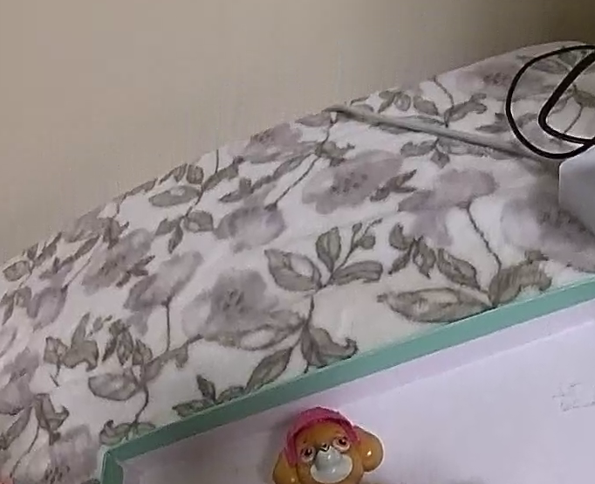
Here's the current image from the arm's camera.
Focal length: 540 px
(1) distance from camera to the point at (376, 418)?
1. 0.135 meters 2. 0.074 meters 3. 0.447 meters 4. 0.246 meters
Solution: 4.
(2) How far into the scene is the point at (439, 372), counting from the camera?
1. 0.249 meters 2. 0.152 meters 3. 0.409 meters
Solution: 1.
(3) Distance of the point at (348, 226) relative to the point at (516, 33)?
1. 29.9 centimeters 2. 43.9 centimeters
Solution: 1.
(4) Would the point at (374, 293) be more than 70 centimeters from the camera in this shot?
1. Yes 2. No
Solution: 2.
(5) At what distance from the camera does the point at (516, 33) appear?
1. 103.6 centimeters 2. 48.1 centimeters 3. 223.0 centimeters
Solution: 2.
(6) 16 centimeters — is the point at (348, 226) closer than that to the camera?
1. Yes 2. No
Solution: 2.
